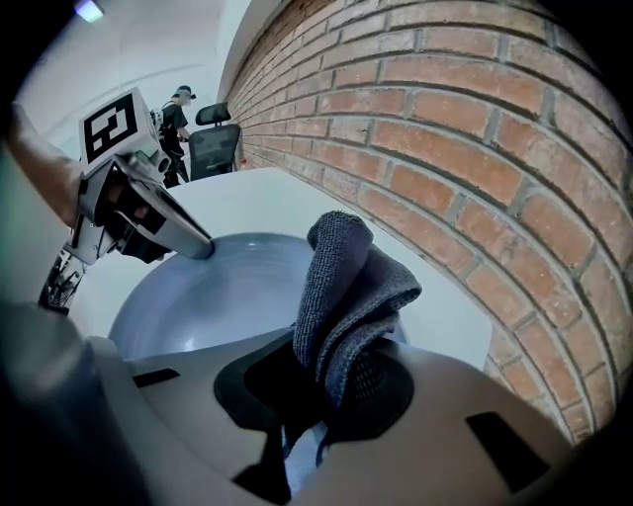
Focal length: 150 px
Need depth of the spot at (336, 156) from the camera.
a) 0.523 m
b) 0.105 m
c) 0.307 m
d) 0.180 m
c) 0.307 m
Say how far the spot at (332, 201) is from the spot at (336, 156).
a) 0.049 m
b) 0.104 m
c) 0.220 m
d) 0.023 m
b) 0.104 m
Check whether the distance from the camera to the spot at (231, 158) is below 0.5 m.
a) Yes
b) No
b) No
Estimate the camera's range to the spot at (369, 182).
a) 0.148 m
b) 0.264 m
b) 0.264 m
